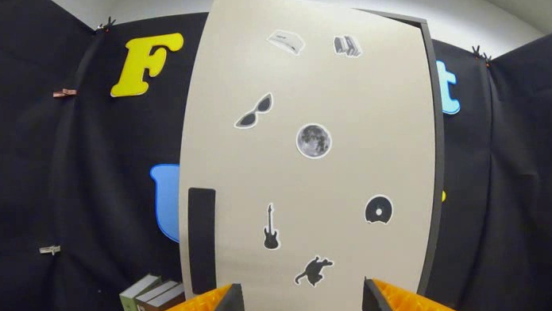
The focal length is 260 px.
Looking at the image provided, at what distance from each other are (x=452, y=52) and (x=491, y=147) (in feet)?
1.939

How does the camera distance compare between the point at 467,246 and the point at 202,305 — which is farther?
the point at 467,246

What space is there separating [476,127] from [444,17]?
825 mm

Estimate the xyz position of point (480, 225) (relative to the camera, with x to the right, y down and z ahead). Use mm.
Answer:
(918, 345, 872)

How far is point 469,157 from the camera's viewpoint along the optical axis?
0.927m

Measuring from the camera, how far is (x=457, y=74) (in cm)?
98.9

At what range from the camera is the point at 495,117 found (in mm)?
922

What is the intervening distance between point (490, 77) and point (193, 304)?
154.6cm

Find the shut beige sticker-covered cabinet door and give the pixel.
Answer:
(334, 262)

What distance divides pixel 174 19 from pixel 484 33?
1.775 m

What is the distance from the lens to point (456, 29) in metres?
1.080

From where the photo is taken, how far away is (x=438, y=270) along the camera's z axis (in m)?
0.866

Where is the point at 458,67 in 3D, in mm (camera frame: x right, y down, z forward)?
(884, -535, 996)

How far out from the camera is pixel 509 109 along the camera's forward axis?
2.766ft

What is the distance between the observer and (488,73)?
0.971m

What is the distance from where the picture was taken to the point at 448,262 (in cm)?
86.6
